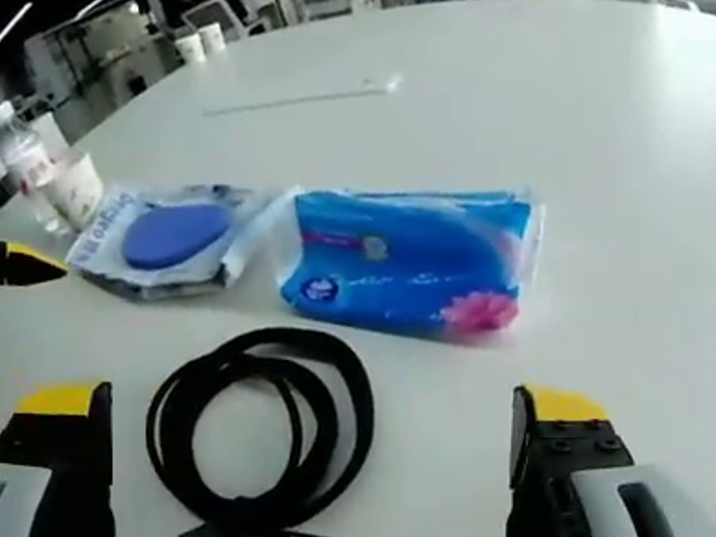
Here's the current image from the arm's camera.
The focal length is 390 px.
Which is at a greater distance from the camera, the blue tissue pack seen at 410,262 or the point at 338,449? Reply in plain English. Probably the blue tissue pack seen at 410,262.
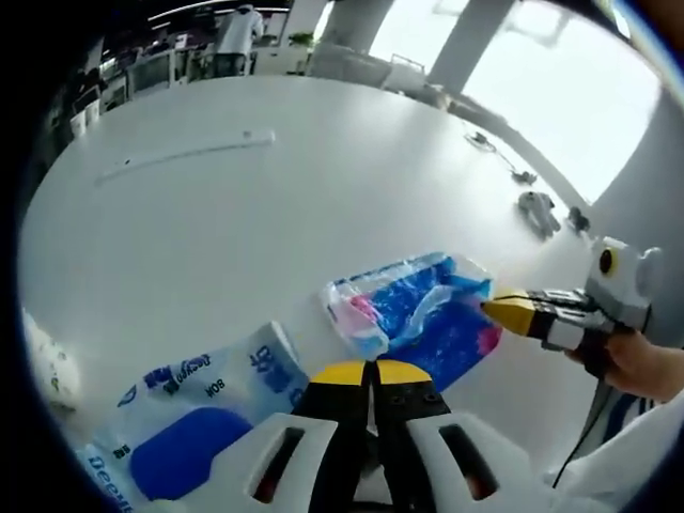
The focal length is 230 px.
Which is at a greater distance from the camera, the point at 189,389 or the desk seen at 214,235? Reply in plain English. Probably the desk seen at 214,235.
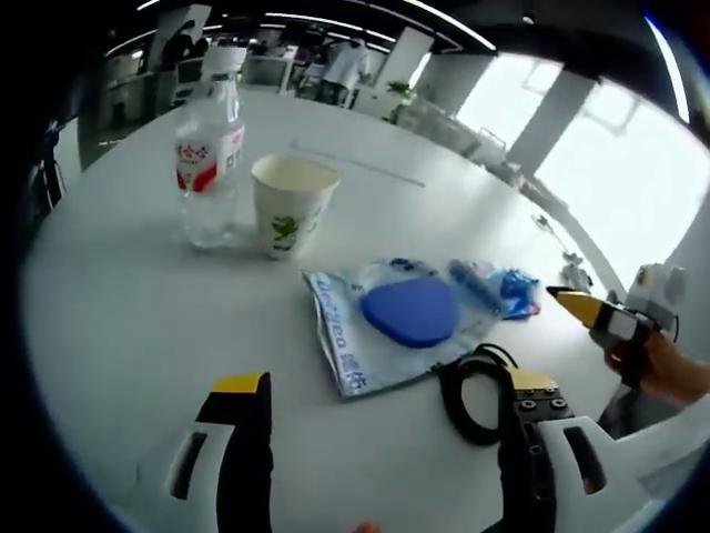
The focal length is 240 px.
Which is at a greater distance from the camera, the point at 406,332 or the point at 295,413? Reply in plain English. Probably the point at 406,332.
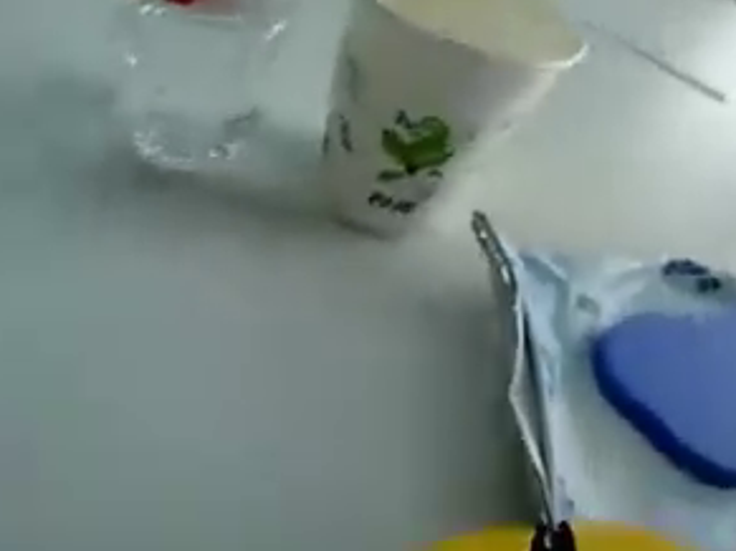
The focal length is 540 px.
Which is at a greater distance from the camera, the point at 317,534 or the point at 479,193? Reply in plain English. Probably the point at 479,193.
